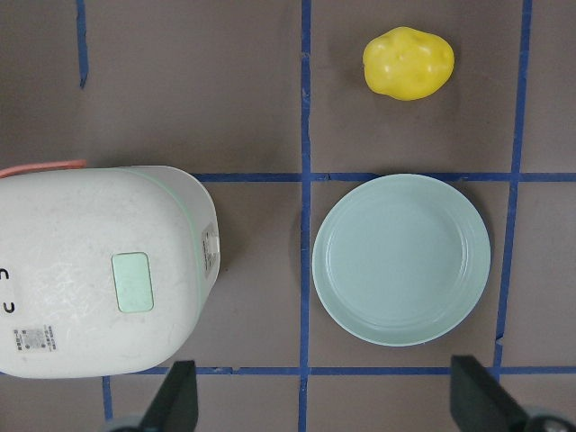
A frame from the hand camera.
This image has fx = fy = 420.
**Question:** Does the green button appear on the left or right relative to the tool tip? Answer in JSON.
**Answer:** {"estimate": "left"}

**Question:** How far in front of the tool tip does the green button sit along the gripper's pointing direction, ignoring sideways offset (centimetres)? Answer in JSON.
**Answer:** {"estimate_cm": 14.9}

